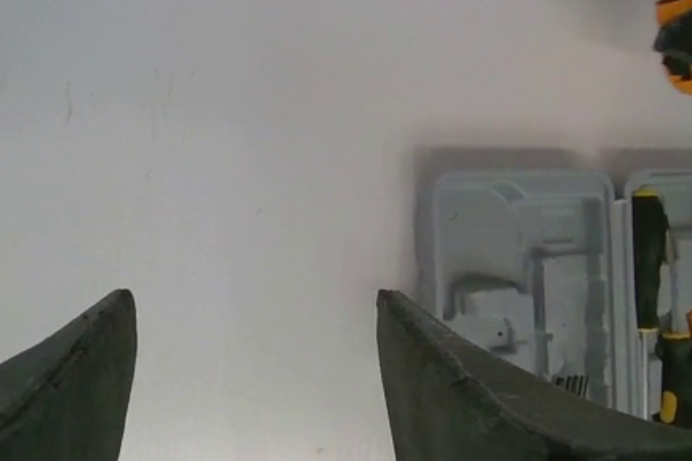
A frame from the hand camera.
On which side should I place a label so it stays clear of the case at [532, 276], right or left? left
Pushing it toward the image centre, which direction does the case at [532, 276] go: right or left? left
